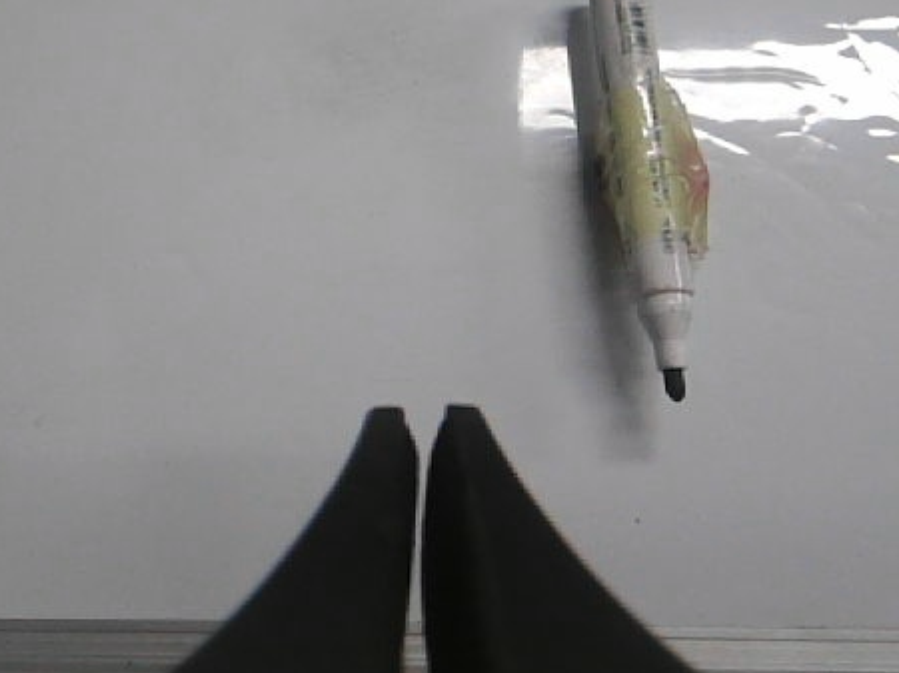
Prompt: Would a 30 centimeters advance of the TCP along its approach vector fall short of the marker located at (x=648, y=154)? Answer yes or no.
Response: no

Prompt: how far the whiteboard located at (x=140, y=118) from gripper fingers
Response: Estimated at 19.4 centimeters.

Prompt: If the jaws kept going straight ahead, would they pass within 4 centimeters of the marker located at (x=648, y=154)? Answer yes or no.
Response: no

